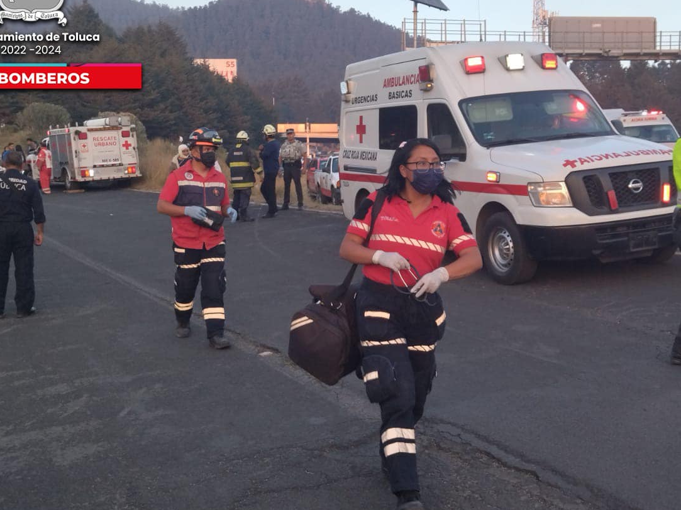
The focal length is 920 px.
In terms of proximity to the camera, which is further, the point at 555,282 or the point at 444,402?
the point at 555,282

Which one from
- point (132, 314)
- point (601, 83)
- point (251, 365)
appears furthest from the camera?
point (601, 83)

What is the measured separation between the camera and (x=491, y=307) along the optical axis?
8.96 metres

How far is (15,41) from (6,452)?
31.4 meters

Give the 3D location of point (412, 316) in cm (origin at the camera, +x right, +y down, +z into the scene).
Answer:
(34, 29, 425)

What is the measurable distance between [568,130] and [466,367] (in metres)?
4.82

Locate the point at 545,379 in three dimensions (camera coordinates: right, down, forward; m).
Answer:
(1.43, 0.87, 6.31)

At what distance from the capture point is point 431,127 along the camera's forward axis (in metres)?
11.3

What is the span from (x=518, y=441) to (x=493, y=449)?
18cm

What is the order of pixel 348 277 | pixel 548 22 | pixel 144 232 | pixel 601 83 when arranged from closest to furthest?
pixel 348 277
pixel 144 232
pixel 548 22
pixel 601 83

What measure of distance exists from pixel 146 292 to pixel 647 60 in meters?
42.1

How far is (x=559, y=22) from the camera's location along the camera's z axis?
46.4 metres

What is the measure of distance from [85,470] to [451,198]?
258cm

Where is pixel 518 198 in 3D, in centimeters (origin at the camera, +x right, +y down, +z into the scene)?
(188, -60, 959)

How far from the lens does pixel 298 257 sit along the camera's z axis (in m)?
13.4

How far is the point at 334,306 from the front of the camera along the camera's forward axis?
177 inches

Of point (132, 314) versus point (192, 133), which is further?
point (132, 314)

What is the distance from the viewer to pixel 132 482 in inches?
196

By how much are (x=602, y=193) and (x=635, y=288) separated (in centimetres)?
105

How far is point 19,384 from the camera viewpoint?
7.28 metres

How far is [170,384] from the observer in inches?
272

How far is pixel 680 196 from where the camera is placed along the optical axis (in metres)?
6.25

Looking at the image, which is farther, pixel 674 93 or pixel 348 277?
pixel 674 93
